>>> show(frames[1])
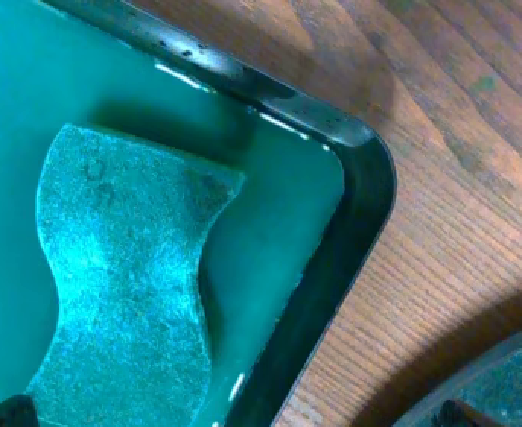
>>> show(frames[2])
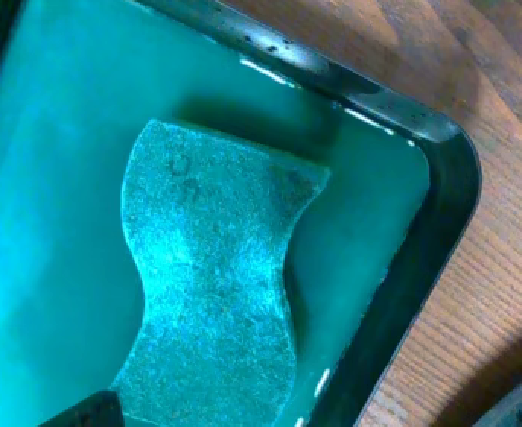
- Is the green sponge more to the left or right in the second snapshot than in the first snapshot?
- right
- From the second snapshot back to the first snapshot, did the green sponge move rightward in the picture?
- no
